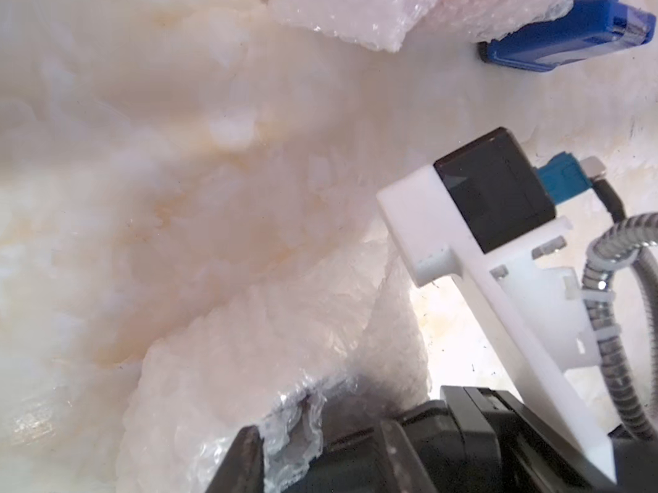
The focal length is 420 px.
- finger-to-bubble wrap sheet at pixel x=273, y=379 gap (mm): 39
